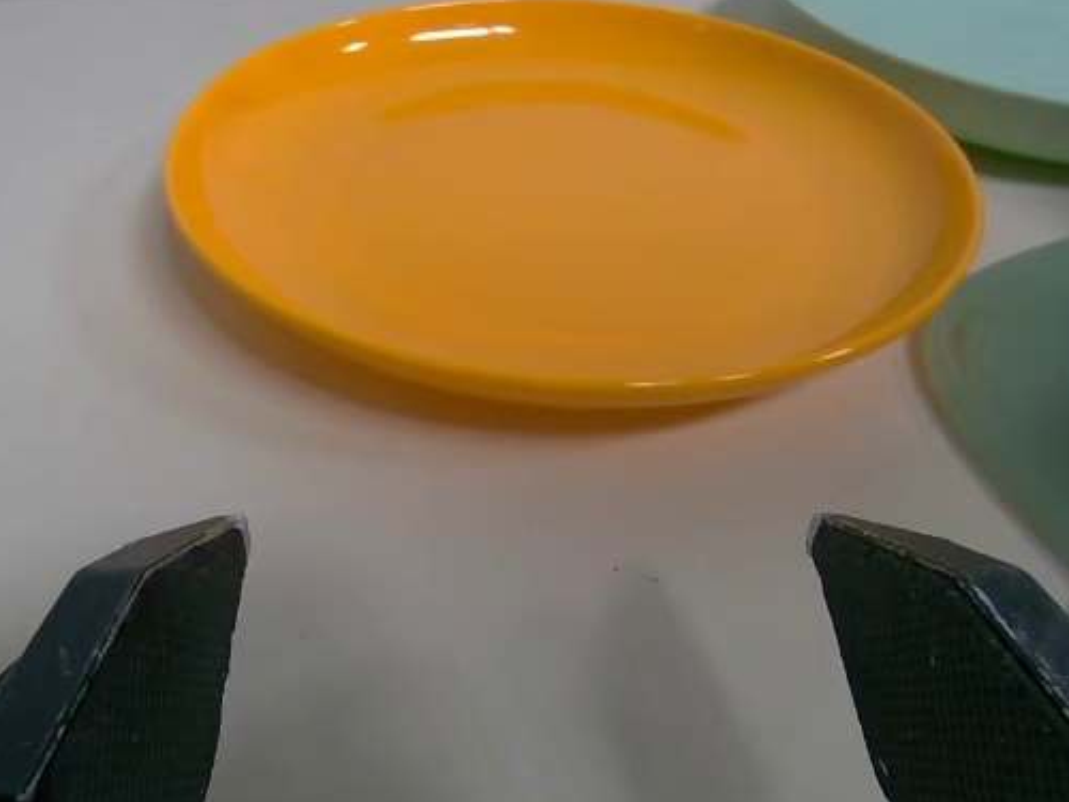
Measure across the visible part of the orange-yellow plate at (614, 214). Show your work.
True span ≈ 18.5 cm
Endpoints: (169, 214), (982, 214)
Span in pixels = 982 - 169 = 813 px
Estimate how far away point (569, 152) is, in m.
0.24
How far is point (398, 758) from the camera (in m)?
0.12
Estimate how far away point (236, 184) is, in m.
0.22
